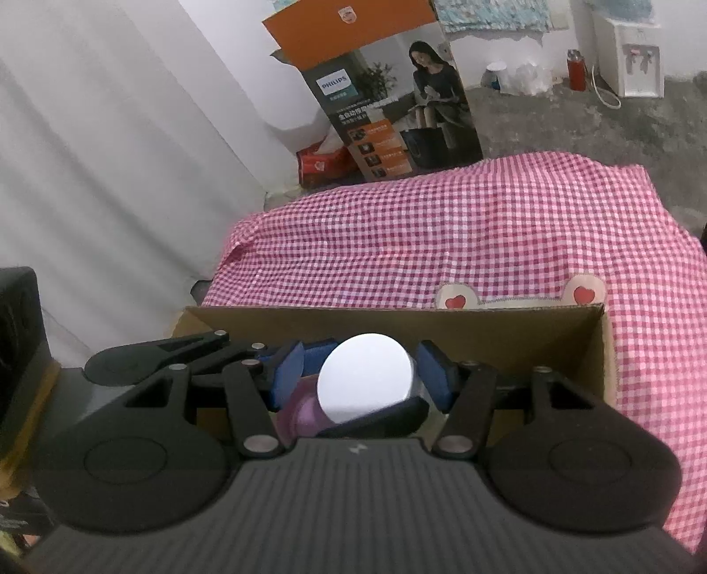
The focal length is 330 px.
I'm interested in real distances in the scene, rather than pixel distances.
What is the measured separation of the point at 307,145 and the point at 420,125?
718 millimetres

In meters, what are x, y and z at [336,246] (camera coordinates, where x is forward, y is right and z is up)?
(0.338, -0.028, 0.036)

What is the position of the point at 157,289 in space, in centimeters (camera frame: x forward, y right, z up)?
(122.3, -89.2, -3.7)

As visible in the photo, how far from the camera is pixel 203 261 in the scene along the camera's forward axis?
1.393 meters

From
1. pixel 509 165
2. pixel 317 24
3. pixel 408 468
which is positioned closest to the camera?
pixel 408 468

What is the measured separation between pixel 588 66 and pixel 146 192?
207.7cm

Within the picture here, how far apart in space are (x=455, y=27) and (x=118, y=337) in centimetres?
200.4

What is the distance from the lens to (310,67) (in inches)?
30.97

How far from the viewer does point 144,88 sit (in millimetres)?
945

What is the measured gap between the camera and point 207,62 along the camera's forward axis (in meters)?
0.993

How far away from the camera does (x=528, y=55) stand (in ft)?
3.760

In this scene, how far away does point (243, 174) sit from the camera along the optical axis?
4.803ft

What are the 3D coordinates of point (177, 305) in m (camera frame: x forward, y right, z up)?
(1.330, -0.852, -0.112)

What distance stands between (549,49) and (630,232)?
1514 millimetres

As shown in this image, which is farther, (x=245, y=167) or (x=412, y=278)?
(x=245, y=167)

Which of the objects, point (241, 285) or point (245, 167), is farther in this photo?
point (245, 167)

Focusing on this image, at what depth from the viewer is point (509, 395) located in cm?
8.0

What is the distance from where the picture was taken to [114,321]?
1.033m

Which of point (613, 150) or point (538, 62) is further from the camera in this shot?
point (538, 62)

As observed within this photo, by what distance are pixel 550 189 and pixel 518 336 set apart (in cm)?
20.6

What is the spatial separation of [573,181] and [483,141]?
1.019 meters

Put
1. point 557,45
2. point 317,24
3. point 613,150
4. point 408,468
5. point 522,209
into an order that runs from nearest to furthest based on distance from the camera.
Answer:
point 408,468 < point 522,209 < point 317,24 < point 613,150 < point 557,45

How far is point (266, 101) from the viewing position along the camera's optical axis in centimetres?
124.3
